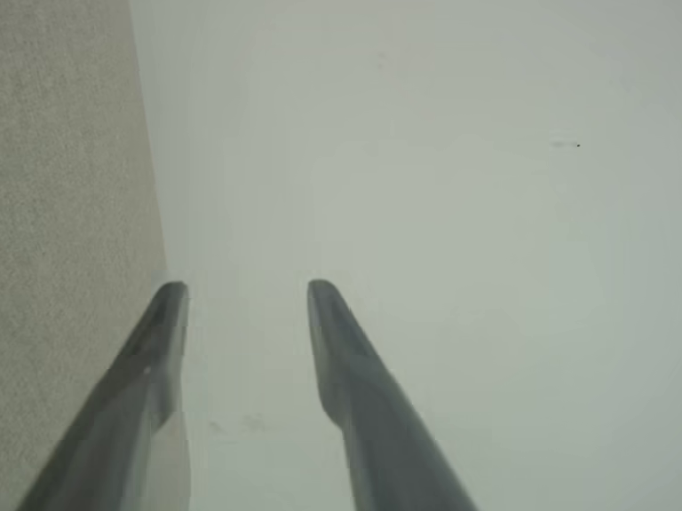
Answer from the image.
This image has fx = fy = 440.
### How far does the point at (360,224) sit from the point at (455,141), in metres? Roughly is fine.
0.17 m

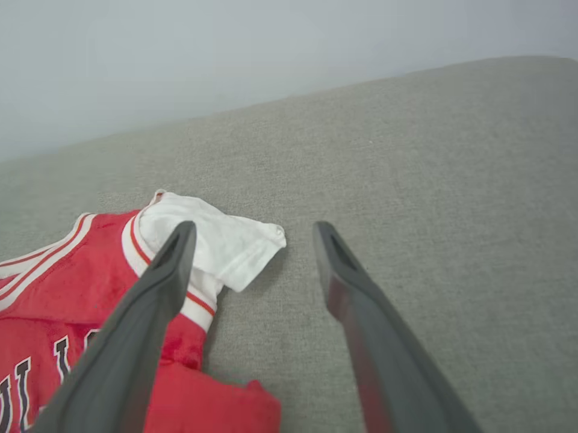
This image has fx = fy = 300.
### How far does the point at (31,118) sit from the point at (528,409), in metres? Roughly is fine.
0.79 m

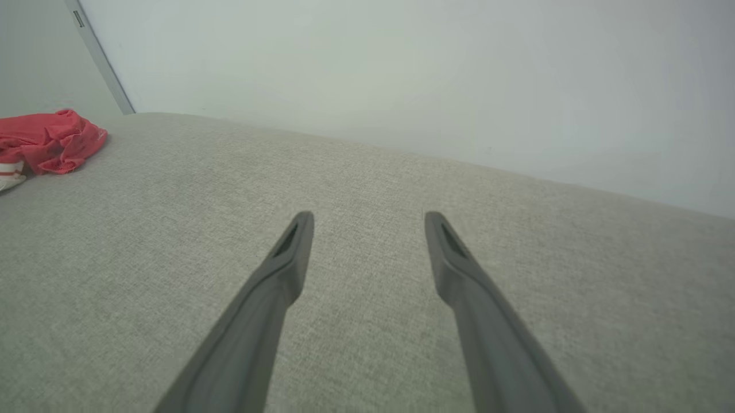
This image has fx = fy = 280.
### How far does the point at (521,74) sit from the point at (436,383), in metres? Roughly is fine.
0.37 m

